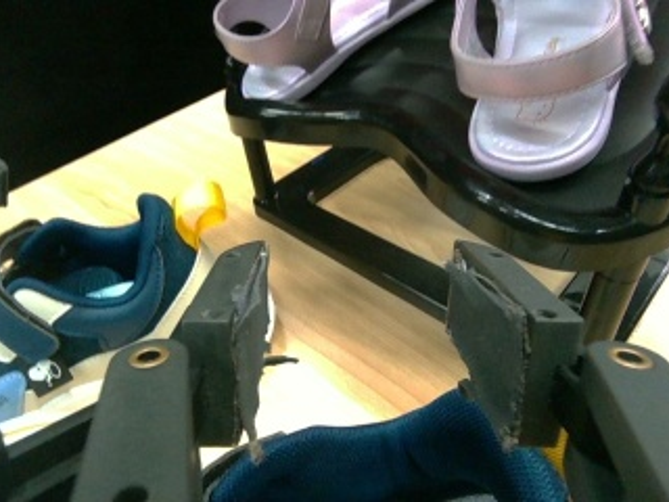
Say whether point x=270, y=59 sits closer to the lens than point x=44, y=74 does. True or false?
True.
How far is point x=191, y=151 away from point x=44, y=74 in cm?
~79.0 cm.
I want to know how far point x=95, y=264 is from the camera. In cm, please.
~24.9 cm.
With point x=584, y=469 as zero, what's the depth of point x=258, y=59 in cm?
~18.1 cm.
